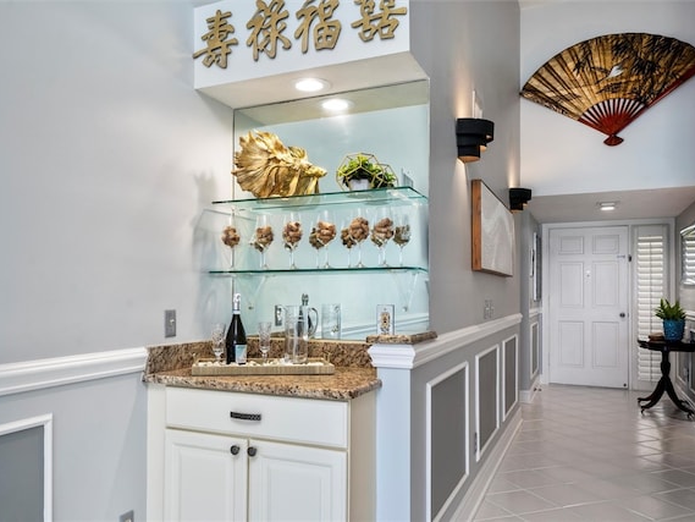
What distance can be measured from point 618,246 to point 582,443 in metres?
3.34

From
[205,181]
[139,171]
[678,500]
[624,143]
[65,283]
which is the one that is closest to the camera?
[65,283]

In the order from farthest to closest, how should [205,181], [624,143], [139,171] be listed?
[624,143]
[205,181]
[139,171]

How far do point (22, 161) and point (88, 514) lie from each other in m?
1.15

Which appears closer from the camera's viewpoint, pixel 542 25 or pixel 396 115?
pixel 396 115

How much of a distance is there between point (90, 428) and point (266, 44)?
5.18ft

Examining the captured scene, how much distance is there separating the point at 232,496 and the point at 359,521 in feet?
1.48

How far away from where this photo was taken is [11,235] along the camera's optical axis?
5.13ft

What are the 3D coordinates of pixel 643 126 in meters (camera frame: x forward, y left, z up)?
(4.79, -2.57, 1.17)

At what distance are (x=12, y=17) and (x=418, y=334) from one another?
64.0 inches

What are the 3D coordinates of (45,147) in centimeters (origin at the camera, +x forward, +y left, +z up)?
(167, 92, 34)

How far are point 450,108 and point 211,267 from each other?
1.34 metres

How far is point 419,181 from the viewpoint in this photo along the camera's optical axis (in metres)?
2.30

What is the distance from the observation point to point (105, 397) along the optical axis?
74.2 inches

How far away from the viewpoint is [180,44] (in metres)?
2.26

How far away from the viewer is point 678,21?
15.4 feet

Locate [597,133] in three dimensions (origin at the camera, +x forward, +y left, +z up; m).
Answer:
(4.95, -2.25, 1.14)

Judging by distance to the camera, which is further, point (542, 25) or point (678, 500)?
point (542, 25)

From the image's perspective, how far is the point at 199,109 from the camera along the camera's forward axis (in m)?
2.37

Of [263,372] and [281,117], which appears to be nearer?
[263,372]

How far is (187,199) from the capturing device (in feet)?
7.48

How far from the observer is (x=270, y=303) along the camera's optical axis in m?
2.63

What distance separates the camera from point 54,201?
1.70 m
